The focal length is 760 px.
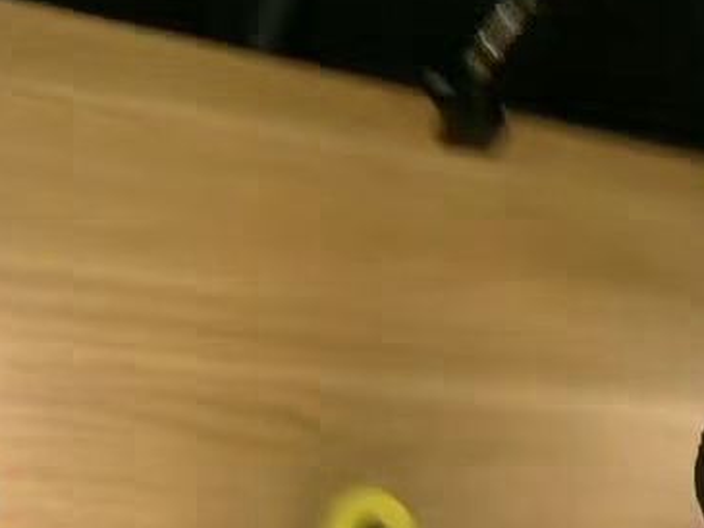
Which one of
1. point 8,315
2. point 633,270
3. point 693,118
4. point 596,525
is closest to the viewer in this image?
point 8,315

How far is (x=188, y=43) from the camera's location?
0.53 meters

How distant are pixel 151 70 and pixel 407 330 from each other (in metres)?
0.24

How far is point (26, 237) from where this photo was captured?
41.8cm

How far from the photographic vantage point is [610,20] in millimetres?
648

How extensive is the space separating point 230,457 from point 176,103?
0.23 metres

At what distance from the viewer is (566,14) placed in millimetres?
641

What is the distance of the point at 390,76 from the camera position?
2.209 ft

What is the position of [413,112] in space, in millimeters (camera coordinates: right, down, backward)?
(46, -115, -565)

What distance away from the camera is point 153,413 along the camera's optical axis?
1.308 ft

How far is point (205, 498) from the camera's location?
0.39 m

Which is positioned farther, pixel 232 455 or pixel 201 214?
pixel 201 214

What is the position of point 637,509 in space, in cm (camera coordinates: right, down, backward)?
(16.9, 14.5, -46.9)

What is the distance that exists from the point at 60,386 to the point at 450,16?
0.43 m

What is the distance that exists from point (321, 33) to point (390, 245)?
245 mm

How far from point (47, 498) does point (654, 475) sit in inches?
13.86

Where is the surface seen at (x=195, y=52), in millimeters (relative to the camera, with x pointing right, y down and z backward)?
(-111, -150, -521)

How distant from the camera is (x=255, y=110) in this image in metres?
0.52

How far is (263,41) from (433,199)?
227 millimetres

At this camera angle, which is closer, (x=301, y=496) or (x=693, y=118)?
(x=301, y=496)

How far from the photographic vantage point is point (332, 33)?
2.121 feet

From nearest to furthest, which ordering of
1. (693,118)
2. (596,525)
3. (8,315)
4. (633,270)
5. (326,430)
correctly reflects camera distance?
(8,315)
(326,430)
(596,525)
(633,270)
(693,118)
